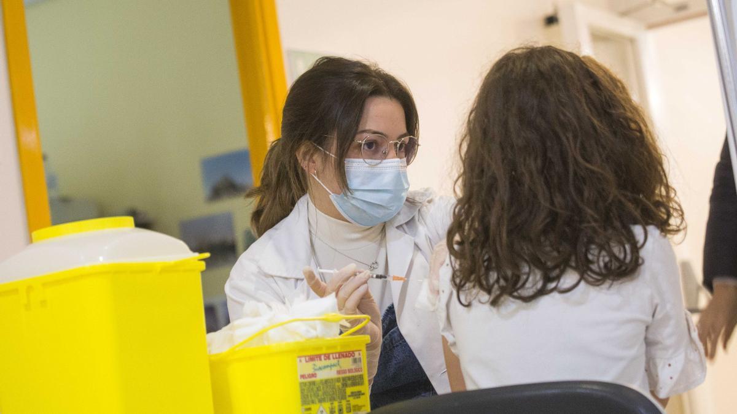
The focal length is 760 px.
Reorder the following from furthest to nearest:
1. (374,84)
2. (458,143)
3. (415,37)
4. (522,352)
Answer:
1. (415,37)
2. (374,84)
3. (458,143)
4. (522,352)

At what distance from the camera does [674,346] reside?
1.10m

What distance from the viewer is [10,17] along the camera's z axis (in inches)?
74.9

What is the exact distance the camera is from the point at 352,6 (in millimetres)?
2863

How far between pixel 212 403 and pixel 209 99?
2820 mm

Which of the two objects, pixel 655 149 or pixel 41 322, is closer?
pixel 41 322

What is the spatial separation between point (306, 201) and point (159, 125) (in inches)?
83.4

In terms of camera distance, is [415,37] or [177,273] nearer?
[177,273]

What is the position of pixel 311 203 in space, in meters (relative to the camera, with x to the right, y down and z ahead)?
(-0.14, -0.01, 1.87)

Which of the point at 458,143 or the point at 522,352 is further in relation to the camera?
the point at 458,143

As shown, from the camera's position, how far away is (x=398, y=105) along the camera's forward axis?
185cm

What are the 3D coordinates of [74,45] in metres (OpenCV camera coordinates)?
(-1.48, -0.81, 3.84)

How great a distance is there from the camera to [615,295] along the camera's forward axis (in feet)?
3.51

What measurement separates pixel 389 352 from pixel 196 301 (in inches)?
32.3

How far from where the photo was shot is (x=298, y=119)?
1.81 meters

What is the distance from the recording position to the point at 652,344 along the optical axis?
112 cm

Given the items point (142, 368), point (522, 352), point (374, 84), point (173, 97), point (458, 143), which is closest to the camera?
point (142, 368)

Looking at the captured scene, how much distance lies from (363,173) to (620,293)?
2.73 ft

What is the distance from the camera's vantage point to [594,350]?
1.05 m

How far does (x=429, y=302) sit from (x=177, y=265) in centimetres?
49

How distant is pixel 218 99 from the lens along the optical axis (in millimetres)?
3570

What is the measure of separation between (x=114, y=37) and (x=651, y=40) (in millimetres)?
3148

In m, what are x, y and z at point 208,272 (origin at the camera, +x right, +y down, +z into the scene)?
(-0.76, 0.31, 3.64)
